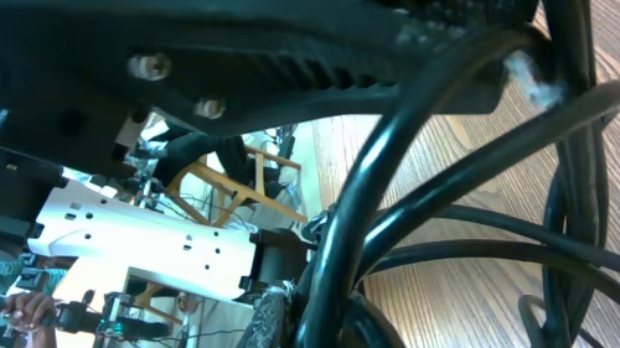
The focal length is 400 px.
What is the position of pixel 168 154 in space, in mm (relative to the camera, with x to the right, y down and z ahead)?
(-712, -101, 2038)

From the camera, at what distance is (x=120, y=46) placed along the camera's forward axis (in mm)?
70

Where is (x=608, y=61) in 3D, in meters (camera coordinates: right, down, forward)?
(0.300, -0.113, 0.390)

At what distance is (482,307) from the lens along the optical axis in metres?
0.386

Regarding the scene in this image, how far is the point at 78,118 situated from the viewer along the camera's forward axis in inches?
3.60

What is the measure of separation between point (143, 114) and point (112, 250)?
30.9 centimetres

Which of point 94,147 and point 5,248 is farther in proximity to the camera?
point 5,248

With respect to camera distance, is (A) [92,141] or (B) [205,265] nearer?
(A) [92,141]

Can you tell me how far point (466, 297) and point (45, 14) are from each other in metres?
0.422

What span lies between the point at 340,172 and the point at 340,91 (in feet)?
1.933

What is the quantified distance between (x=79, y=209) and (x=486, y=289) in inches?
15.19

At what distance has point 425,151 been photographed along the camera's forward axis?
0.538 m

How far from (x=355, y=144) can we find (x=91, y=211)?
0.422 metres

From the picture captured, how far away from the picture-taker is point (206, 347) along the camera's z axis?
271.9 cm

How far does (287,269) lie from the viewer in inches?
16.55

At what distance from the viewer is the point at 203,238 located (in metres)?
0.401

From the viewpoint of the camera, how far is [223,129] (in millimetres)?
103

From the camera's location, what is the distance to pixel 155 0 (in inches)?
2.26

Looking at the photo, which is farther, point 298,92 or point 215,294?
point 215,294

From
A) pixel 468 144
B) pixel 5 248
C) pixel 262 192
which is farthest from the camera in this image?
pixel 262 192

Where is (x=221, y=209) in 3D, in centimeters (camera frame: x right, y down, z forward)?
(-50.1, 20.2, 230.9)

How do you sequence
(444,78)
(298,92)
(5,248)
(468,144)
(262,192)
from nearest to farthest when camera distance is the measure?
(444,78) → (298,92) → (5,248) → (468,144) → (262,192)

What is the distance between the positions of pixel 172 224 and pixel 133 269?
5.2 centimetres
